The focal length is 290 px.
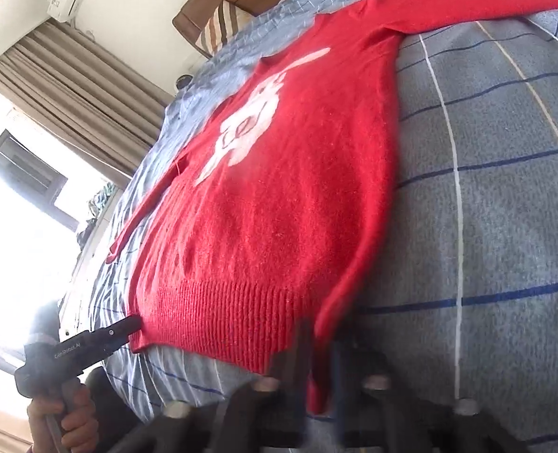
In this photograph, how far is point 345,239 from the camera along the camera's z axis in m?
0.119

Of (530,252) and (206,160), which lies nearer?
(530,252)

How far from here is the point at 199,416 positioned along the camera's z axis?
0.069 meters

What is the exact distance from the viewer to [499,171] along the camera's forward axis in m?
0.083

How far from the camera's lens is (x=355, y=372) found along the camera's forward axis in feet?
0.258

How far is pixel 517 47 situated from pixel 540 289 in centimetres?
14.4

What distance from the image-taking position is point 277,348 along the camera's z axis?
124mm

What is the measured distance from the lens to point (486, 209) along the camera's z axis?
0.268 ft

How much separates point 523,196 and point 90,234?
2487 millimetres

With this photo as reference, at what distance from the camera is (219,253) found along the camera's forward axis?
0.180 m

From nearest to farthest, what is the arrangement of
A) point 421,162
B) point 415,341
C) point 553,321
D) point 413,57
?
point 553,321 < point 415,341 < point 421,162 < point 413,57

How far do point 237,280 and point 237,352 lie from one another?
0.128ft

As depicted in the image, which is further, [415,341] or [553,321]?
[415,341]

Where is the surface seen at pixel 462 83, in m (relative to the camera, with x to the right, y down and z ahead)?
(0.093, -0.080, 0.118)

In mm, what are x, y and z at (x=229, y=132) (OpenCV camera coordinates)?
(-62, -115, 338)

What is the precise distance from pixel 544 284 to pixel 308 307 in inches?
3.54

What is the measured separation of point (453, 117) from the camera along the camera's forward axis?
4.43 inches

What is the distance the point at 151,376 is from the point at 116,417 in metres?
0.163

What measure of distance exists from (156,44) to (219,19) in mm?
763

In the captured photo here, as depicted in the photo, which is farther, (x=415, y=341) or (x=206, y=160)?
(x=206, y=160)

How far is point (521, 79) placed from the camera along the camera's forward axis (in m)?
0.091

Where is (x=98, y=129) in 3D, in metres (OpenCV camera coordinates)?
(-1.475, -0.800, 1.922)

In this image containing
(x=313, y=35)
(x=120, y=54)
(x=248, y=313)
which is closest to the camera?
(x=248, y=313)
